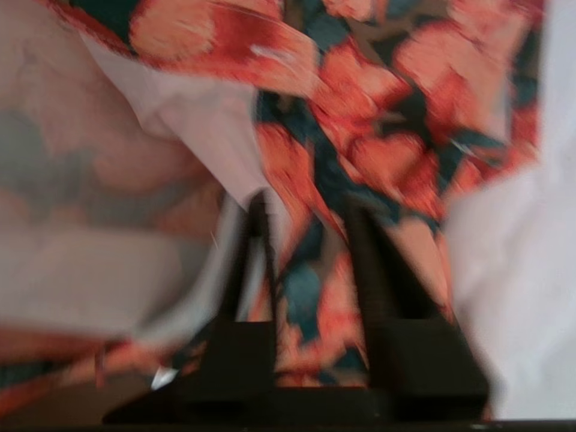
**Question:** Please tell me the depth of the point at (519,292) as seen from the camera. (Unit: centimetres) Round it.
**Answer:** The camera is 27 cm from the point at (519,292).

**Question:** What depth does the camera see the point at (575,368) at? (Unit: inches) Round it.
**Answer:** Maybe 10 in.

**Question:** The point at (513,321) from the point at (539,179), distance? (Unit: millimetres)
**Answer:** It's about 102 mm.

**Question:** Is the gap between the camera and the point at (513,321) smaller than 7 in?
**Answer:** Nope.

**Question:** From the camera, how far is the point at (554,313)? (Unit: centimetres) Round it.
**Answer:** I'd say 26 cm.

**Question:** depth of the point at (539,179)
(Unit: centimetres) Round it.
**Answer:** The point at (539,179) sits about 25 cm away.

